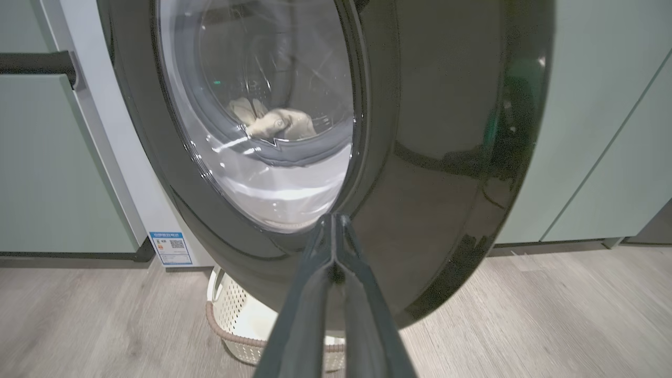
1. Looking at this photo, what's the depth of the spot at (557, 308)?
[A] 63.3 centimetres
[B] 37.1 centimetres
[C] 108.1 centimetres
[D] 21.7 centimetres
A
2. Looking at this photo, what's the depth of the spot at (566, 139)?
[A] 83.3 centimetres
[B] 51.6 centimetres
B
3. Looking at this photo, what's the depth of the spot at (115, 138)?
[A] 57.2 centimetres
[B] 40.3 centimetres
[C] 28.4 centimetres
B
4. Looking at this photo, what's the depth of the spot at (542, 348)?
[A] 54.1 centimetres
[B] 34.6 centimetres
A
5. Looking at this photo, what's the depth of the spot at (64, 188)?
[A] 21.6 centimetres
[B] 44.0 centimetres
B
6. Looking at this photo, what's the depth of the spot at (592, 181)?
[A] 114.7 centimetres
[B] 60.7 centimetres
B
